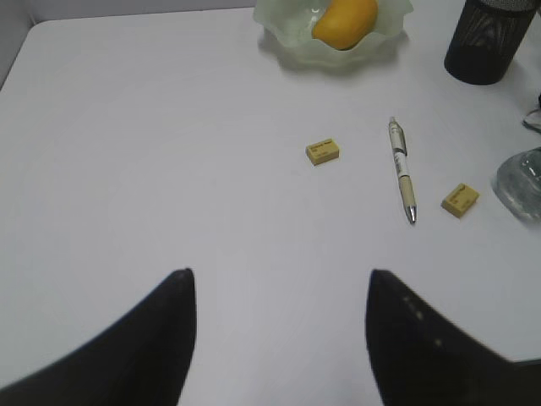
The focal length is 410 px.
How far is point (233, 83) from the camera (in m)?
0.549
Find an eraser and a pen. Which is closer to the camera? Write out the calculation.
Eraser: at (461, 199), depth ≈ 41.1 cm
Pen: at (395, 130), depth ≈ 47.6 cm
Depths: 41.1 < 47.6
Closer: eraser
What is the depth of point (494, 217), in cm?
41.0
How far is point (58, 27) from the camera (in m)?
0.640
